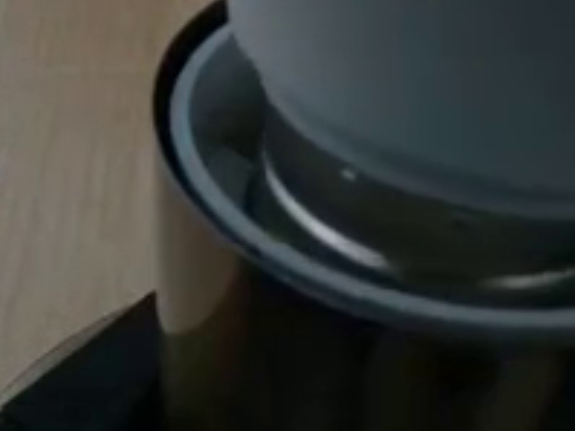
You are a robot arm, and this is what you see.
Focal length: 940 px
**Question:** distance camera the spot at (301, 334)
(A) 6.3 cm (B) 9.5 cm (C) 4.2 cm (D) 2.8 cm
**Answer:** (A)

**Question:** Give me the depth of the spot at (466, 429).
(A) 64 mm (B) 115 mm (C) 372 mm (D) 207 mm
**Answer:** (A)

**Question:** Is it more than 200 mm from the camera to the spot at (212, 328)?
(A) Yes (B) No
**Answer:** (B)

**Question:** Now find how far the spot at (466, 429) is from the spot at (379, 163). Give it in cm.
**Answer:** 1.9 cm

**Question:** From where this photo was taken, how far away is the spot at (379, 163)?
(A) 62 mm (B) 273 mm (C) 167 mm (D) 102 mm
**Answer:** (A)

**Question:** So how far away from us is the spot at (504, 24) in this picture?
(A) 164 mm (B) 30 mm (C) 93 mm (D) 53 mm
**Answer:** (D)

